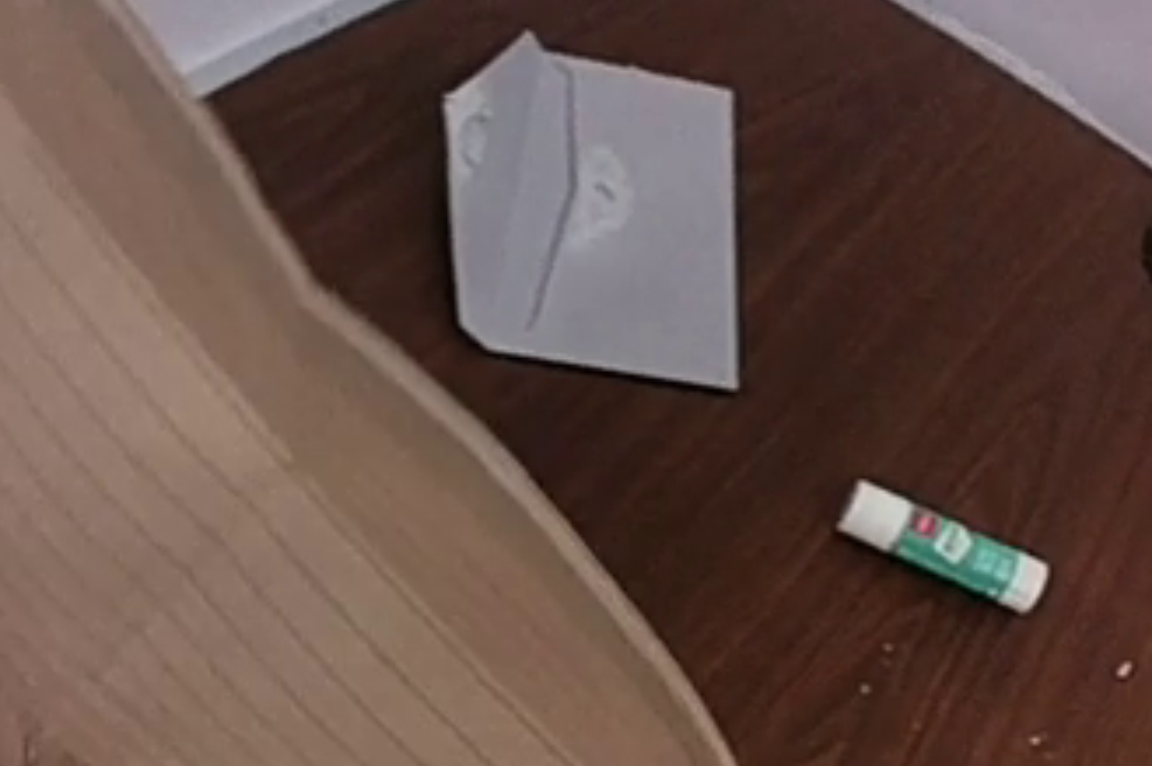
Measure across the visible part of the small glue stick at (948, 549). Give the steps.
Real size ≈ 9.1 cm
Opposite edges: (846, 504), (1041, 590)
Apparent size = √((1041 − 846)² + (590 − 504)²) = 213 px
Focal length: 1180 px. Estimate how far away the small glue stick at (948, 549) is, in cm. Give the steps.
Distance from the camera = focal length × real size / apparent size = 1180 × 9.1 / 213 = 50.4 cm
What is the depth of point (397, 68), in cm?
60.6
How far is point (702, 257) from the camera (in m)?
0.572
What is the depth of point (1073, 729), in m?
0.455
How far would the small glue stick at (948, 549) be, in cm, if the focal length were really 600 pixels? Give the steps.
Distance from the camera = focal length × real size / apparent size = 600 × 9.1 / 213 = 25.6 cm
